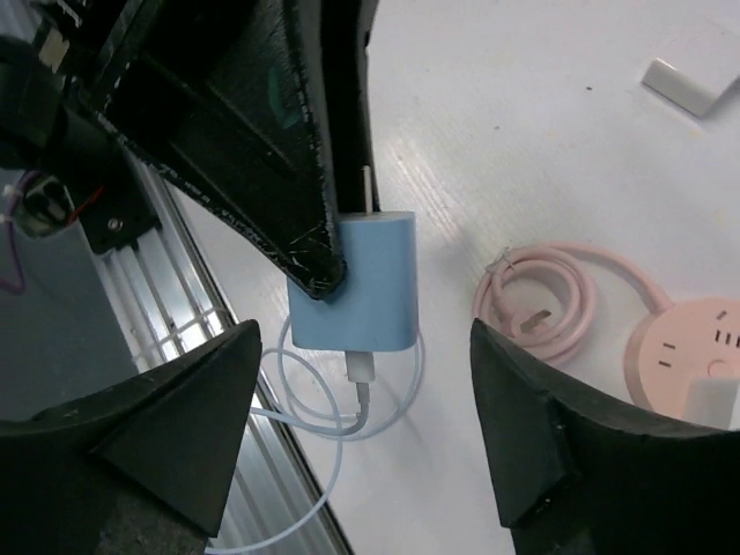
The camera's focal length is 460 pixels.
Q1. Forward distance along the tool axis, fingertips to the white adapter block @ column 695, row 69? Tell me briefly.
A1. 26.0cm forward.

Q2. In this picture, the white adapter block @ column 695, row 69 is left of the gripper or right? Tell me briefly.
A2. Looks like right.

